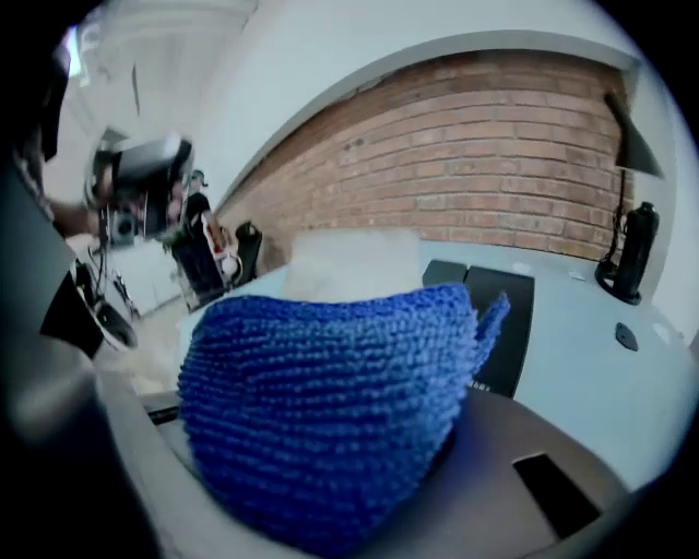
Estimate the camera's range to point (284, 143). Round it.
86 centimetres.
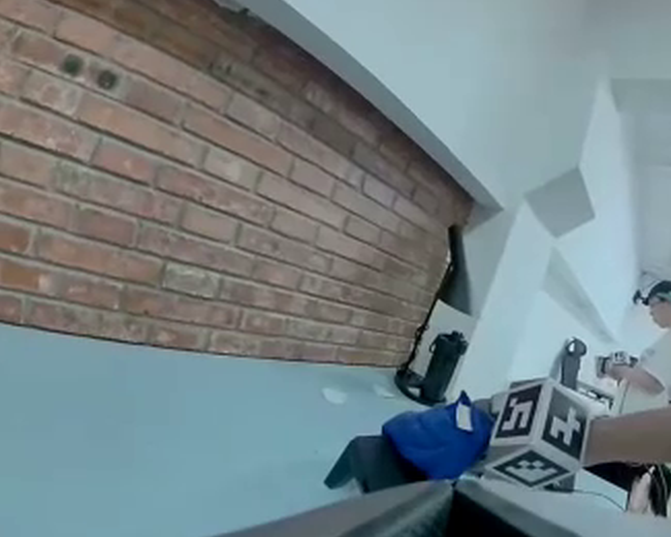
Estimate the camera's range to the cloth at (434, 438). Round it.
28 centimetres.
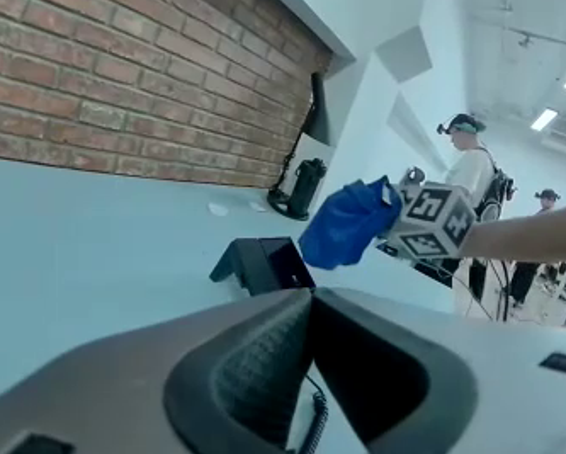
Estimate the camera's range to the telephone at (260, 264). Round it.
38 centimetres.
